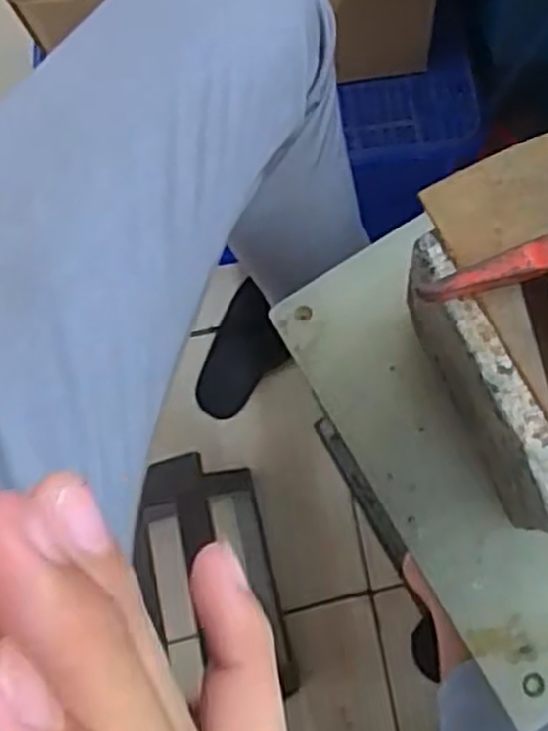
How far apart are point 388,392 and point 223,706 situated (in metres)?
0.345

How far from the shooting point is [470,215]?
358mm

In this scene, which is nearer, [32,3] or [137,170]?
[137,170]

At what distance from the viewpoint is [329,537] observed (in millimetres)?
1161

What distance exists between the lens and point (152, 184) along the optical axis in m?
0.418

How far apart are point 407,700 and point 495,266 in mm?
889

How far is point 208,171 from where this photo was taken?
1.395 feet

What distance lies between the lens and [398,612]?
112.0 cm

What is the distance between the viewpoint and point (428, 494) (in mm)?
490

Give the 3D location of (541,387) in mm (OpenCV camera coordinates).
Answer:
(121, 9, 346)

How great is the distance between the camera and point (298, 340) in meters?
0.516

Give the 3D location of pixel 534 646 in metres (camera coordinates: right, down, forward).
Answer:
(0.149, 0.152, 0.468)

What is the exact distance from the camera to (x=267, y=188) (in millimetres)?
541

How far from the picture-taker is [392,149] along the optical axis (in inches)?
36.73

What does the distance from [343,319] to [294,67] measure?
166 millimetres

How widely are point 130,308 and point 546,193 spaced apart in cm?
22.2

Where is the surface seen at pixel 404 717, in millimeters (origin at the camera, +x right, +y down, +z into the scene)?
(173, 421, 1088)

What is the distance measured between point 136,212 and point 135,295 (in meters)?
0.043

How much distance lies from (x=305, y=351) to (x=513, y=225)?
0.191 m
